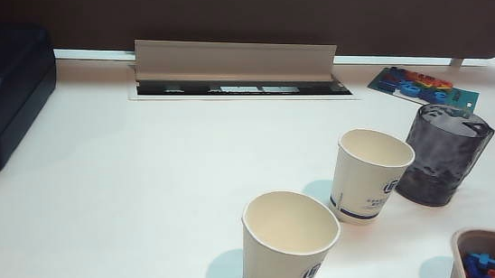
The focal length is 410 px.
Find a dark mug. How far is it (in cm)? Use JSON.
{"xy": [449, 137], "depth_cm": 43.7}
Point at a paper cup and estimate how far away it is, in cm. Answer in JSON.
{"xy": [290, 230], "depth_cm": 35.7}
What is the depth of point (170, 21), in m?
0.71
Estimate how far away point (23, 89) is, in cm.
50.0
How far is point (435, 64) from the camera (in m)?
0.90
